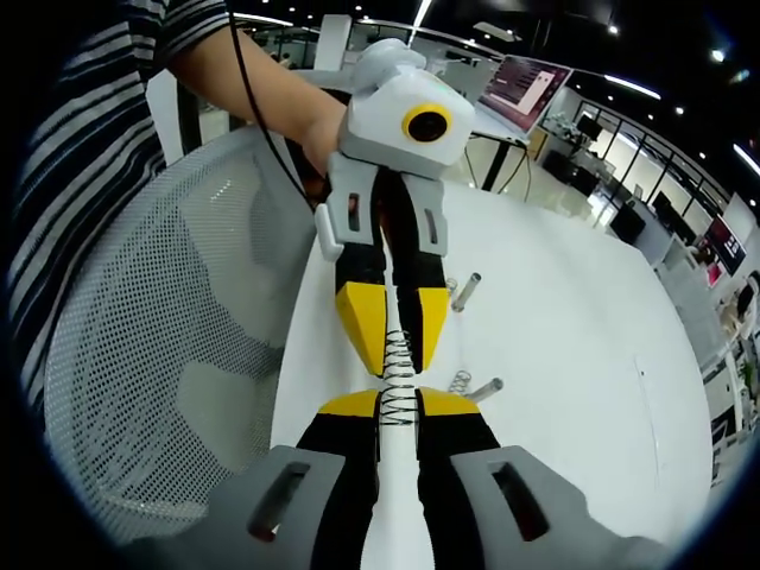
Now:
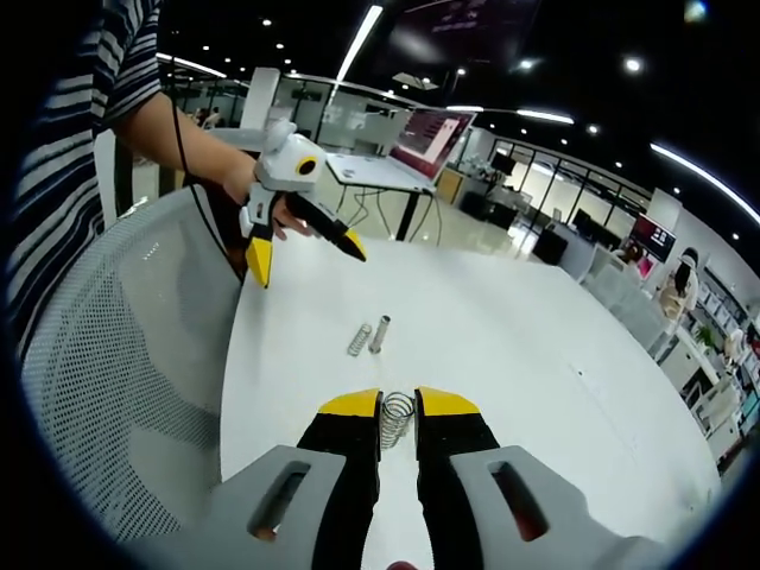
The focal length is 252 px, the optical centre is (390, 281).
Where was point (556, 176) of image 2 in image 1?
[640, 151]
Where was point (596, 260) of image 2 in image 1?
[671, 251]
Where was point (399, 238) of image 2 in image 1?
[485, 187]
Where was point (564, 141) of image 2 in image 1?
[650, 117]
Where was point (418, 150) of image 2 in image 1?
[511, 99]
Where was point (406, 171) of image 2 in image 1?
[498, 120]
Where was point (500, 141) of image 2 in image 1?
[586, 104]
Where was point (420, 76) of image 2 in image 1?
[503, 27]
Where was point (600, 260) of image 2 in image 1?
[675, 252]
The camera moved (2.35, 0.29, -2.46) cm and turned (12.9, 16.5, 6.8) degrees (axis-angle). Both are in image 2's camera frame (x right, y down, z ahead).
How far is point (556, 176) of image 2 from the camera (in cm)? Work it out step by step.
Match in image 1: (640, 151)
Lens distortion: too large to triangulate
Depth by eye ≈ 438.2 cm
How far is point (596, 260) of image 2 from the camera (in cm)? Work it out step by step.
Match in image 1: (671, 251)
Lens distortion: too large to triangulate
Depth by eye ≈ 191.5 cm
